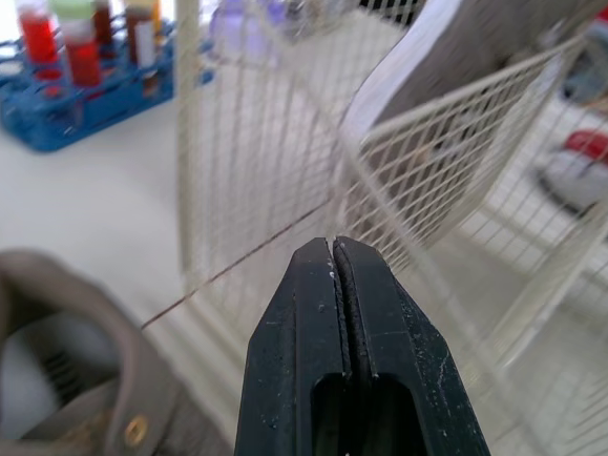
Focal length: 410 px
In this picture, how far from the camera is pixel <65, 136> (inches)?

14.7 in

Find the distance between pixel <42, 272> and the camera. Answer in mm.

174 mm

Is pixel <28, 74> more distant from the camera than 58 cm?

no

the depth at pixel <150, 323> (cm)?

27.1 cm

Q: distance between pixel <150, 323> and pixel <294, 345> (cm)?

23.6 cm

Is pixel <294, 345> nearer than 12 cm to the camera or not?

yes

